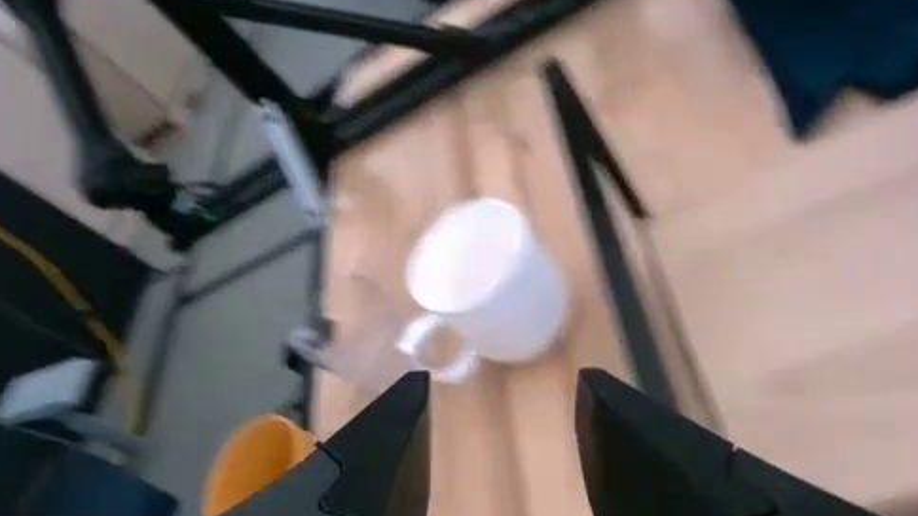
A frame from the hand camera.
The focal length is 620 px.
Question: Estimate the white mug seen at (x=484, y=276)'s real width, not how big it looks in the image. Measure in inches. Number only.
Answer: 3.7

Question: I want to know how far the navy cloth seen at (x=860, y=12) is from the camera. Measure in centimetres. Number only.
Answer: 40.9

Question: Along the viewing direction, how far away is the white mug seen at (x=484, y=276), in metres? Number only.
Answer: 0.373

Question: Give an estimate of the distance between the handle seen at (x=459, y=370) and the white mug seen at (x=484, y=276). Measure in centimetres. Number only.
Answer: 9.2

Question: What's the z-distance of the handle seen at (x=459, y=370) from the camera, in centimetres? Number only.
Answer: 43.6

